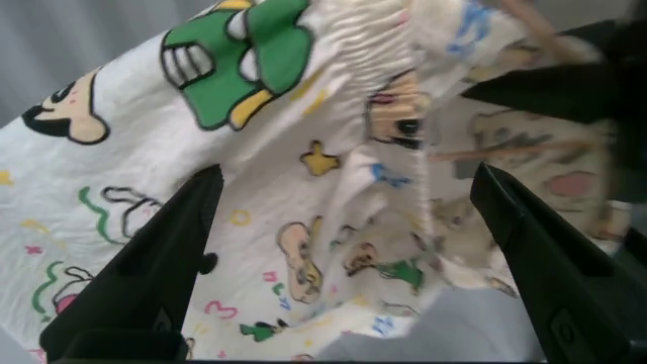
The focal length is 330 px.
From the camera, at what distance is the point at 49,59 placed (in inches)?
36.45

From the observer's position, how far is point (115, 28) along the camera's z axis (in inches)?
37.01

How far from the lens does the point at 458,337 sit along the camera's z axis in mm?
1082

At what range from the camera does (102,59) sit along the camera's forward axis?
0.98 m

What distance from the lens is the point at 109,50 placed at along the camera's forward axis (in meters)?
0.97
